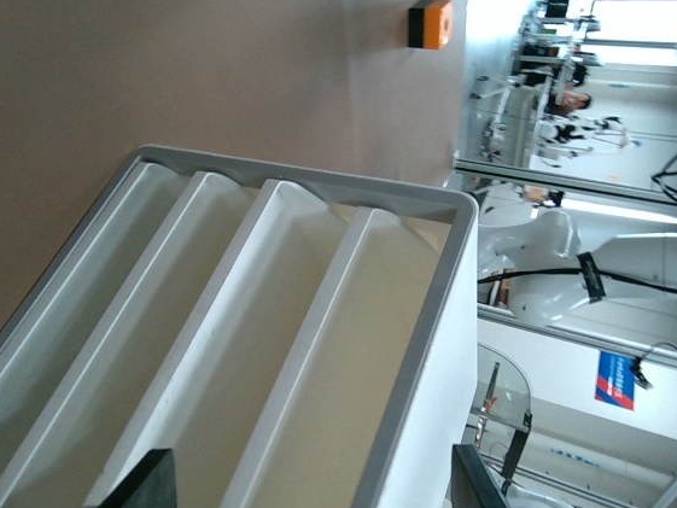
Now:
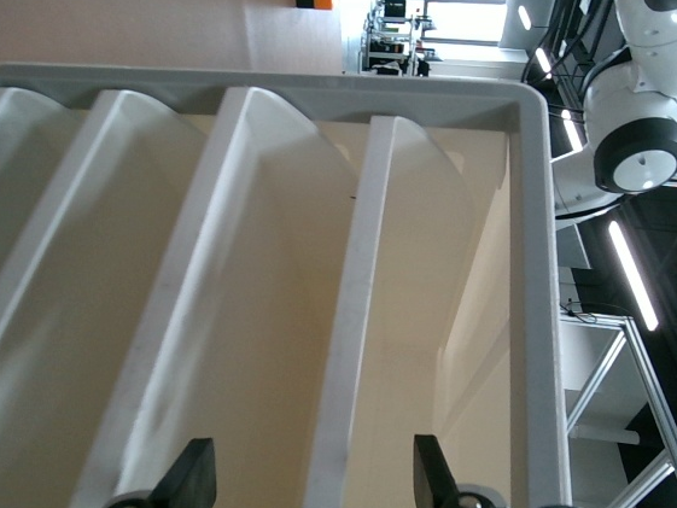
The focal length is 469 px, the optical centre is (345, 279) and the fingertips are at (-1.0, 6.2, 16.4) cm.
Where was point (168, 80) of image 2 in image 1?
[238, 166]
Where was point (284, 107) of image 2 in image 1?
[303, 193]
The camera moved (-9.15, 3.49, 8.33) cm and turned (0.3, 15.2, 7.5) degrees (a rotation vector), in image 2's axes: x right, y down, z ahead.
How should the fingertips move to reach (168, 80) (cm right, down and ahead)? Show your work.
Match in image 1: (238, 166)
Lens distortion: small
Corrected for the turn = (238, 166) rotated by (-0.3, -15.2, -7.5) degrees = (80, 182)
Parallax in y = 182 − 80 = 102 px
Pixels from centre = 182 − 279 = -97 px
Depth = (focal length × move down − pixels from centre × move ahead) ÷ parallax = (469 × 3.49 − (-97) × 8.33) ÷ 102 = (1636.81 − (-808.01)) ÷ 102 = 2444.82 ÷ 102 = 24.0 cm
Right of the camera = (x − centre x) × depth ÷ focal length = (168 − 345) × 24.0 ÷ 469 = -9.1 cm
Down from the camera = (y − centre y) × depth ÷ focal length = (80 − 279) × 24.0 ÷ 469 = -10.2 cm
From the fingertips = (right, down, depth) − fingertips = (-9.1, -10.2, 24.0) − (-1.0, 6.2, 16.4) = (-8.1, -16.4, 7.6) cm
Between the fingers? no
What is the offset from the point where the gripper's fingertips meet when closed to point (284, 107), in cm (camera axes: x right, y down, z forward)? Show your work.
Match in image 1: (303, 193)
Lens distortion: small
Corrected for the turn = (303, 193) rotated by (-0.3, -15.2, -7.5) degrees = (160, 205)
Parallax in x = 160 − 284 = -124 px
Pixels from centre = 160 − 345 = -185 px
Depth = (focal length × move right − pixels from centre × move ahead) ÷ parallax = (469 × (-9.15) − (-185) × 8.33) ÷ (-124) = (-4291.35 − (-1541.05)) ÷ (-124) = -2750.3 ÷ (-124) = 22.2 cm
Right of the camera = (x − centre x) × depth ÷ focal length = (284 − 345) × 22.2 ÷ 469 = -2.9 cm
Down from the camera = (y − centre y) × depth ÷ focal length = (107 − 279) × 22.2 ÷ 469 = -8.1 cm
From the fingertips = (right, down, depth) − fingertips = (-2.9, -8.1, 22.2) − (-1.0, 6.2, 16.4) = (-1.9, -14.3, 5.8) cm
Between the fingers? no
